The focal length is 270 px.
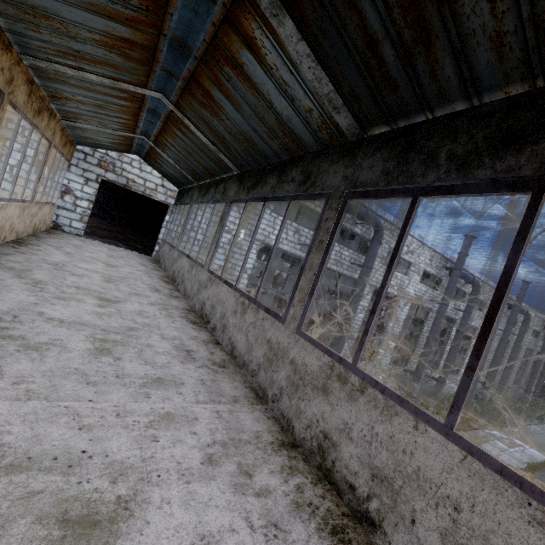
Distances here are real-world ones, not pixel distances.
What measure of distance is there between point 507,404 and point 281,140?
37.9 metres

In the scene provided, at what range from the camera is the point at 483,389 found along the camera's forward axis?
27719 mm

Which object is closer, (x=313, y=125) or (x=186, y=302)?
(x=313, y=125)

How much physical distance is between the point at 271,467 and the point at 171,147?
23.1 ft

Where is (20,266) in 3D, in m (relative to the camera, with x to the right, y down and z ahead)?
(-4.05, -0.10, 4.37)

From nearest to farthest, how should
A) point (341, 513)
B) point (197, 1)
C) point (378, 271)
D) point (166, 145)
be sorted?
1. point (341, 513)
2. point (197, 1)
3. point (166, 145)
4. point (378, 271)

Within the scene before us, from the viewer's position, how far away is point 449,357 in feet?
74.8

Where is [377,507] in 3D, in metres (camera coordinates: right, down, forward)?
(0.66, 1.46, 1.70)

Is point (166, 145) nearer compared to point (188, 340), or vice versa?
point (188, 340)

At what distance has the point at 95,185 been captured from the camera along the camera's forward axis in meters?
9.55

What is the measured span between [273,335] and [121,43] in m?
3.91

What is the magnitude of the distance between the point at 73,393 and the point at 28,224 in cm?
680

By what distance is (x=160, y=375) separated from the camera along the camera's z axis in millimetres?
2668

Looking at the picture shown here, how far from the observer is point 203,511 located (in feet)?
4.87

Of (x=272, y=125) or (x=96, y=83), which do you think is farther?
(x=96, y=83)

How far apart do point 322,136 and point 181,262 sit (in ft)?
17.4

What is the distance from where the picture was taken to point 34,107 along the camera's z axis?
15.6ft

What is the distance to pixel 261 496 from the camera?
1709mm

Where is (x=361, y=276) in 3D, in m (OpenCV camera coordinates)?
(5.07, 0.22, 15.53)

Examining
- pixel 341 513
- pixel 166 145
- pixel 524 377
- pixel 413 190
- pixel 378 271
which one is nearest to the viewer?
pixel 341 513

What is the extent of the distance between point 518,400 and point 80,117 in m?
47.7

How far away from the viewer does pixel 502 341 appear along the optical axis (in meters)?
27.7

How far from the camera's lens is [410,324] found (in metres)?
42.9
